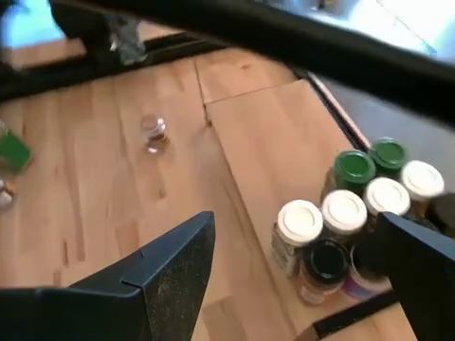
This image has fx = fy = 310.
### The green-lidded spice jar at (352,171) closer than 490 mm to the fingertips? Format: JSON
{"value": true}

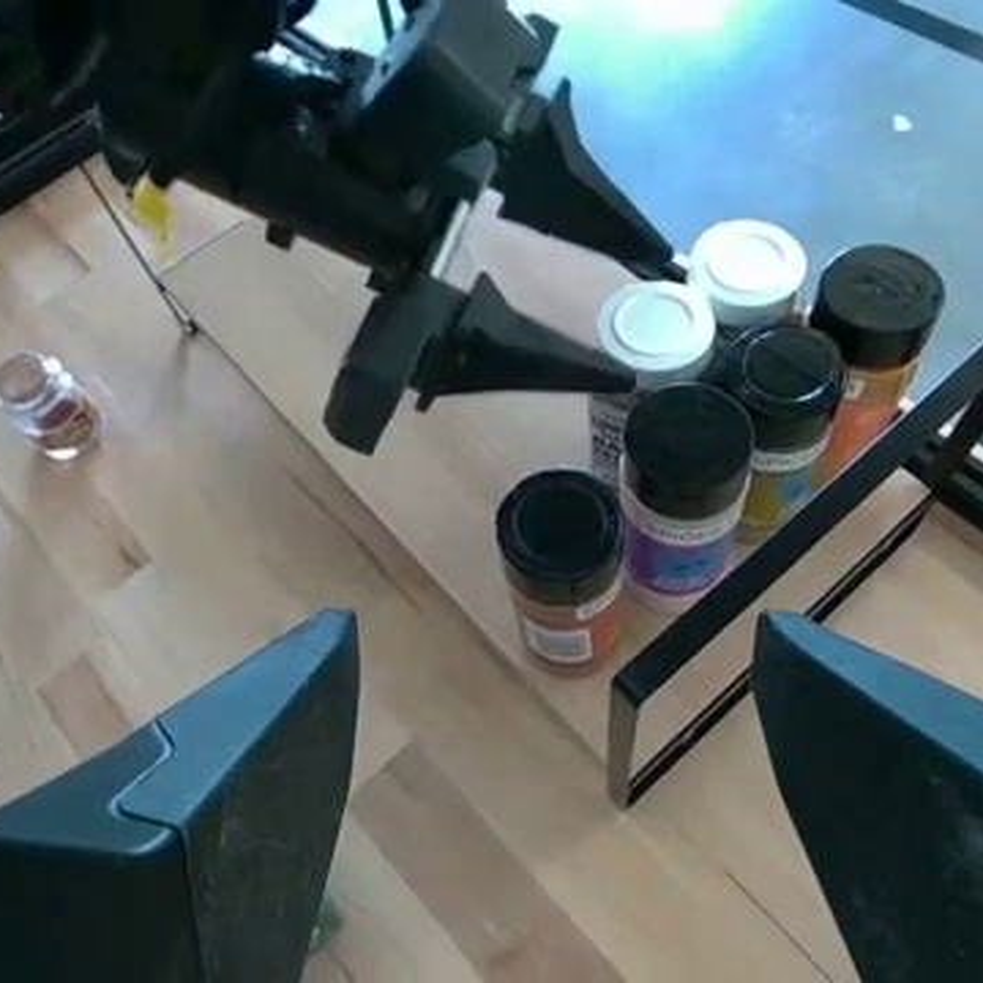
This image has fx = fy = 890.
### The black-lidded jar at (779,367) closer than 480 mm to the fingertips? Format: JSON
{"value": true}

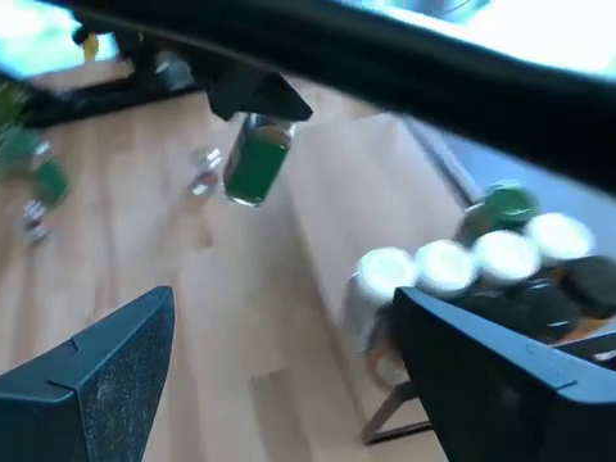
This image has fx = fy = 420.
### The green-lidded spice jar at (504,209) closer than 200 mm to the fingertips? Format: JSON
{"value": false}

